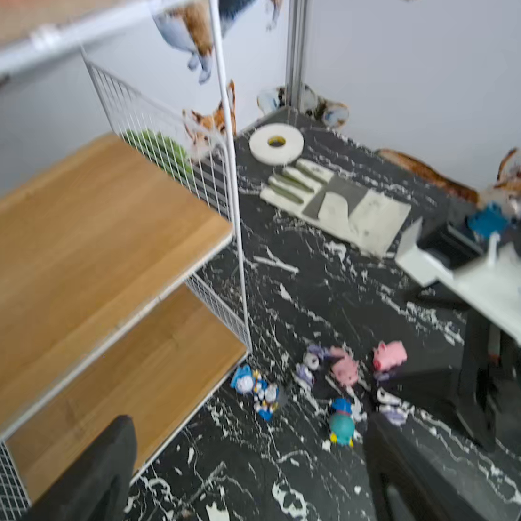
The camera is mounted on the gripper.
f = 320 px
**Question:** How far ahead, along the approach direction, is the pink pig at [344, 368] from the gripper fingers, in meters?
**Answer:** 0.243

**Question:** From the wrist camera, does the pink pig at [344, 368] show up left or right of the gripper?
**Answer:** right

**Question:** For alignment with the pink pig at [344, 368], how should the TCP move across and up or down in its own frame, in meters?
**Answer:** 0.121 right / 0.225 down

